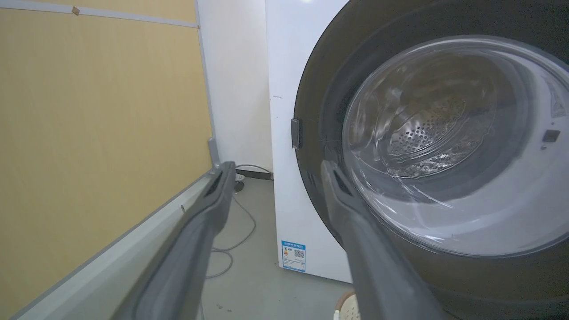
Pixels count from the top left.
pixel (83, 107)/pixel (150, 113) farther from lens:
pixel (150, 113)
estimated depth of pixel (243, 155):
47 inches
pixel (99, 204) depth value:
27 inches
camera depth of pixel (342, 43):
14 inches
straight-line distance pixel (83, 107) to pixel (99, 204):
12 inches
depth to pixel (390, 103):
17 inches
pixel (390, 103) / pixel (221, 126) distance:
36 inches
